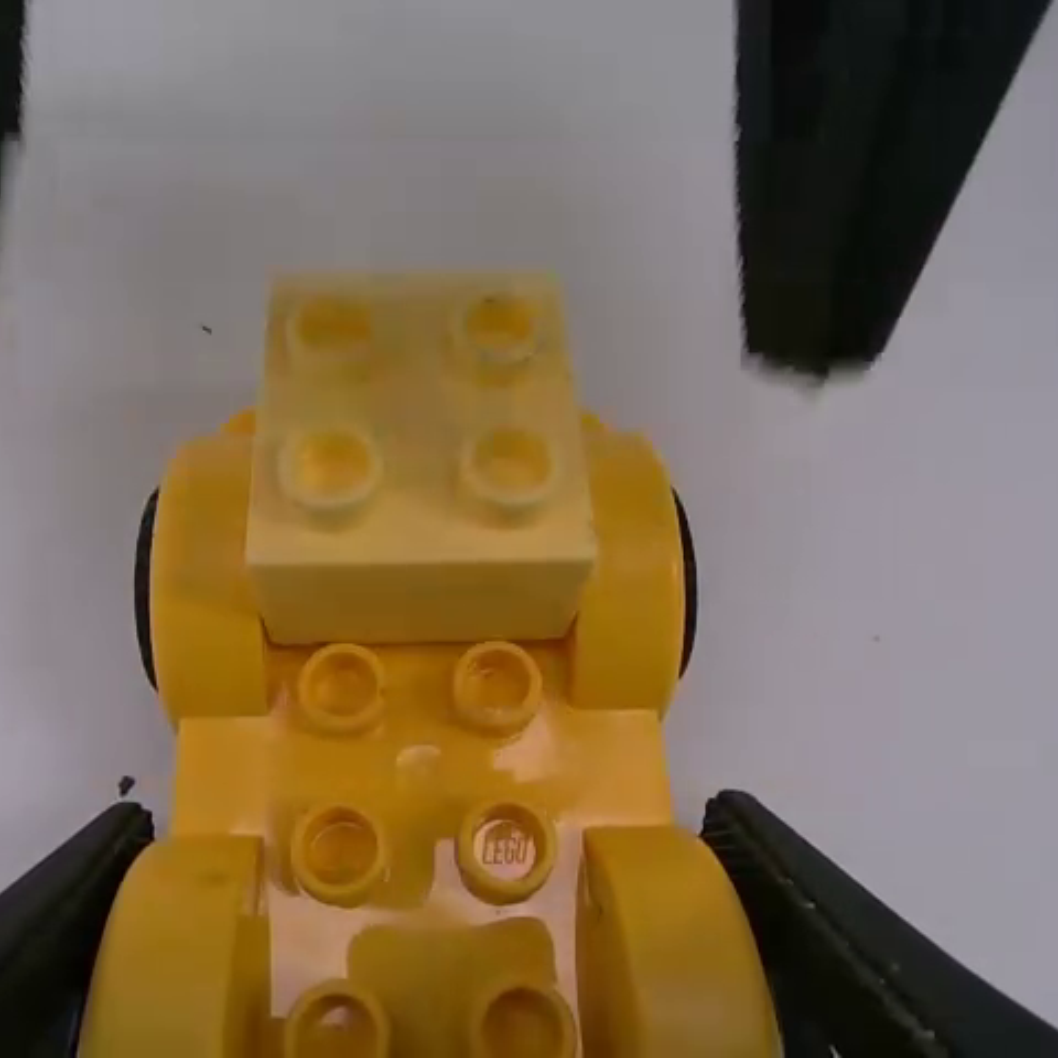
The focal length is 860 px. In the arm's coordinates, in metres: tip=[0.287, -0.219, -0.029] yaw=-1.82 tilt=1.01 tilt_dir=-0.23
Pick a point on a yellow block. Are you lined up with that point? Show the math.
Yellow block: at (422, 505)
Where the gripper would land if it went straight down: (429, 849)
Offset right in the picture ≈ 0.001 m
Offset up in the picture ≈ 0.024 m
Picture right, in the arm's axes = (cos(yaw), sin(yaw)) = (cos(-1.82), sin(-1.82)) = (-0.247, -0.969)
Picture up, in the arm's axes = (-sin(yaw), cos(yaw)) = (0.969, -0.247)
Move = offset right * picture right + offset up * picture up = 0.001 * (-0.247, -0.969) + 0.024 * (0.969, -0.247) = (0.023, -0.007) m
Goal = tip + move = (0.287, -0.219) + (0.023, -0.007) = (0.310, -0.226) m
Length of the move = sqrt(0.023^2 + (-0.007)^2) = 0.024 m
Lined up (within 0.02 m)? 0.024 >= 0.02, so no
